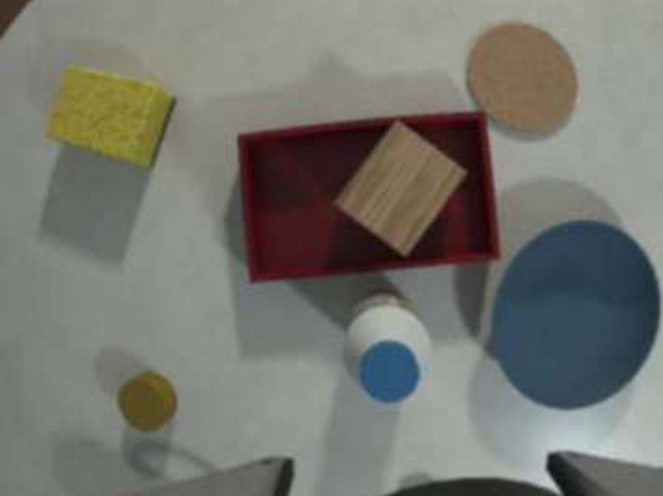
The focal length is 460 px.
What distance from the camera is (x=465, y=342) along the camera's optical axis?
0.349 m

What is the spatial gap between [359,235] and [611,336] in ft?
0.747

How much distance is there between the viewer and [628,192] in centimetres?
33.2

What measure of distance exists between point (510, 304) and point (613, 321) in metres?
0.099

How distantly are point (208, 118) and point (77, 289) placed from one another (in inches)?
7.60

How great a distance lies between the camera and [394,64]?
0.345 m

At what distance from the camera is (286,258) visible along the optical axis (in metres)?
0.356

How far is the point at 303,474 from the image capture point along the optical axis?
366 millimetres

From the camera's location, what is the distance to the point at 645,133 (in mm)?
328

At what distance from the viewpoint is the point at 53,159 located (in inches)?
14.78

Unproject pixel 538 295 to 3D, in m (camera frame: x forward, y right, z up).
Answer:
(0.339, 0.163, -0.037)

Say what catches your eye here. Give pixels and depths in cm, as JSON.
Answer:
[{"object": "coaster", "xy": [521, 77], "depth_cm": 33.3}, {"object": "cylinder", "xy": [148, 401], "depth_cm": 34.9}, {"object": "tray", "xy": [320, 168], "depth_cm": 35.1}, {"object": "bowl", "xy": [576, 314], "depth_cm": 33.6}, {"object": "sponge", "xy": [111, 116], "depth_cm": 32.6}, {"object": "block", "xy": [400, 187], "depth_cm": 29.9}]

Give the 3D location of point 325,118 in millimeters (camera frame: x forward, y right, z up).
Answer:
(352, -5, 101)

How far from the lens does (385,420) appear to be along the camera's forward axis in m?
0.357

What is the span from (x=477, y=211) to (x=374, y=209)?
0.304 ft
